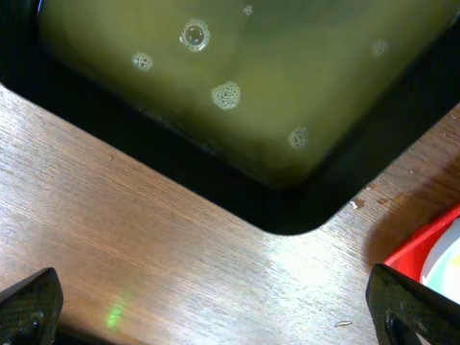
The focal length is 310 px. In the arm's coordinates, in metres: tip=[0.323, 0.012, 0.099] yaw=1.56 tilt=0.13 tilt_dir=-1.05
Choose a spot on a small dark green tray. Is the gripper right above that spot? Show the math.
Small dark green tray: pixel (196, 168)
Spot straight below the gripper: (236, 142)
Error right in the image ~ -0.021 m
Error up in the image ~ -0.008 m
Image right, in the arm's axes = (cos(yaw), sin(yaw)) = (cos(1.56), sin(1.56)) = (0.011, 1.000)
Image up, in the arm's axes = (-sin(yaw), cos(yaw)) = (-1.000, 0.011)
Move = error right * image right + error up * image up = -0.021 * (0.011, 1.000) + (-0.008) * (-1.000, 0.011) = (0.008, -0.021) m
New position = tip + move = (0.323, 0.012) + (0.008, -0.021) = (0.331, -0.009) m
Distance to move = sqrt(0.008**2 + (-0.021)**2) = 0.022 m
Lined up (within 0.02 m)? 0.022 >= 0.02, so no
